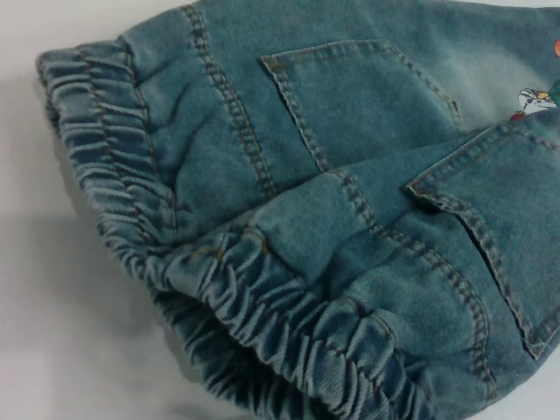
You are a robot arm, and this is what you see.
Which sits further from the lens, pixel (12, 377) or pixel (39, 175)? -> pixel (39, 175)
What depth does the camera see pixel (34, 178) at, in inches? Leave out the unit. -> 9.7
What's the distance to pixel (41, 158) from the camera position, in inches? Leave out the unit. -> 9.9
Estimate how far from the lens pixel (34, 190) is. (Unit: inches) Leave out the unit. -> 9.6
Find the depth of pixel (21, 281). (Unit: inches) Leave out the unit. -> 8.8
